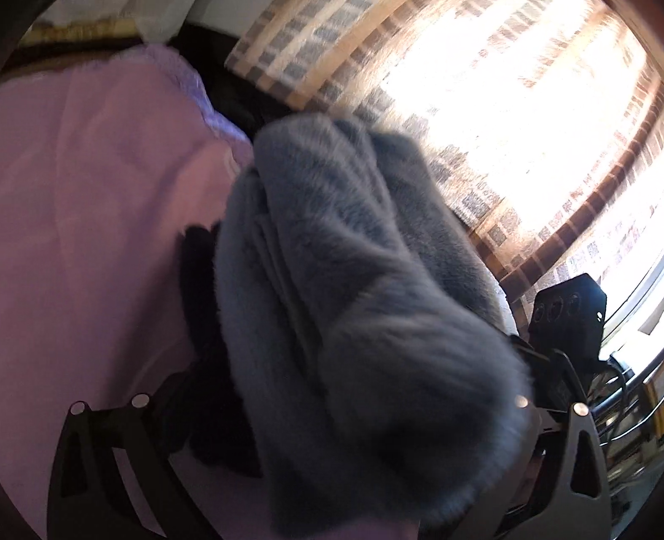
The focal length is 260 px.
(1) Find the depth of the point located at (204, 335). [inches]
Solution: 5.9 inches or so.
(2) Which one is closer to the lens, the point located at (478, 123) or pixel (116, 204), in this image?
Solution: Pretty sure it's pixel (116, 204).
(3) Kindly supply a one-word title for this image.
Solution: Fabric
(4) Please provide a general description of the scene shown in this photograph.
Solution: A bundle of fuzzy grey-blue fabric appears close to the camera, with dark material beside it and a pink cloth beneath. Black gripper parts are visible along the lower edge. Behind them, bright light shines through a hanging patterned fabric in beige and brown tones.
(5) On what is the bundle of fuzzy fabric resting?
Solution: The fuzzy fabric is resting on a pink cloth surface.
